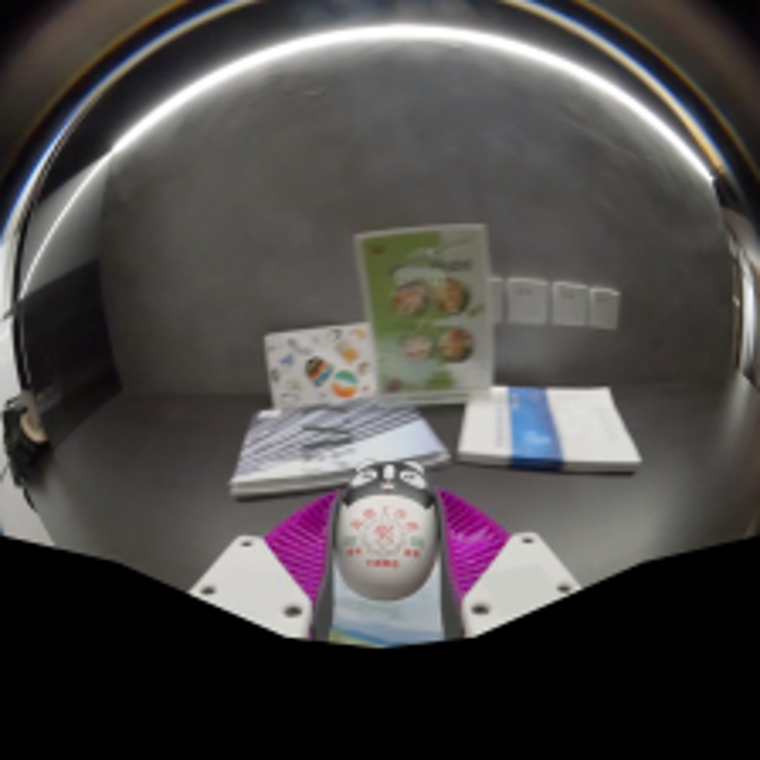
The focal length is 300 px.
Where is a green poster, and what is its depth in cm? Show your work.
Location: (425, 290)
Opposite edges: (366, 319), (491, 310)
Apparent span = sqrt((491 - 366)^2 + (319 - 310)^2) = 125 px
True span ≈ 21.5 cm
Depth = focal length * true span / apparent span = 300 * 21.5 / 125 = 51.6 cm
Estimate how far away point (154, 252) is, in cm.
55.0
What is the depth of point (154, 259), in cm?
55.6
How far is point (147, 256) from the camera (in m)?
0.553
